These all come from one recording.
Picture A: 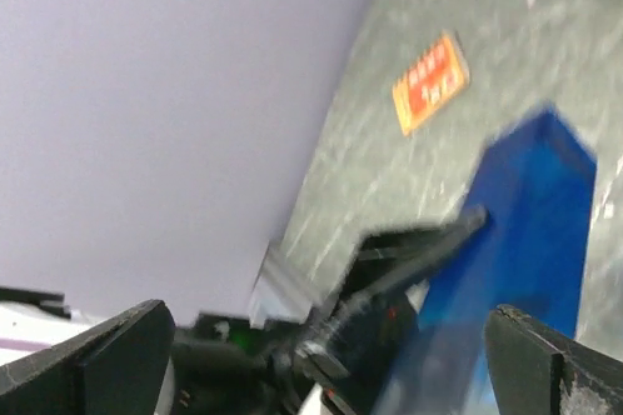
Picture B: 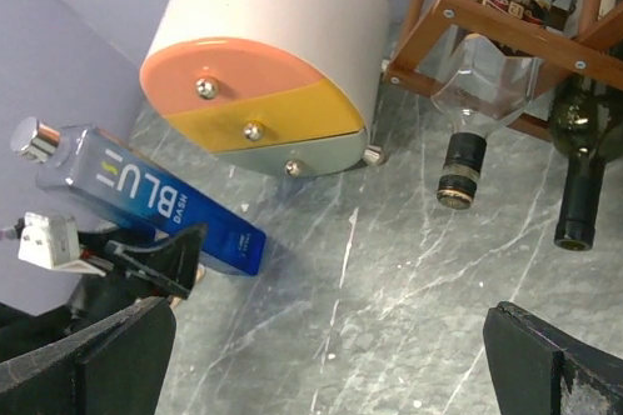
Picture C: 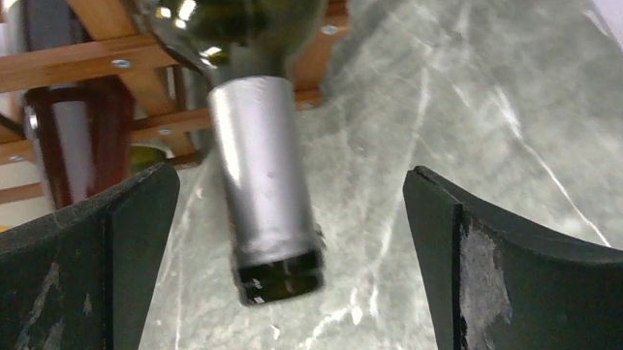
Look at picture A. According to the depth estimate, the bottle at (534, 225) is 28.8cm from the camera.
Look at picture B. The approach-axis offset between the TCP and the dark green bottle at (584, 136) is 26.6cm.
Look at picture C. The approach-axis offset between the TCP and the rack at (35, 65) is 6.3cm.
